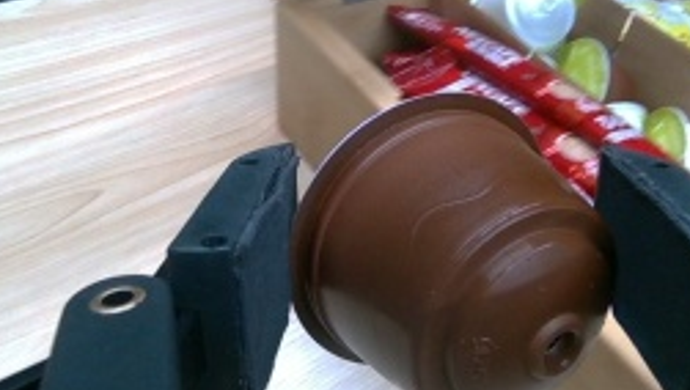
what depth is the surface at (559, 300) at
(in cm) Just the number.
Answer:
7.0
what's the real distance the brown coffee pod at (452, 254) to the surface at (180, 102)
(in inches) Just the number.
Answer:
10.8
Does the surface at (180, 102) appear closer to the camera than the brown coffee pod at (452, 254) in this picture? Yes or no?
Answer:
no
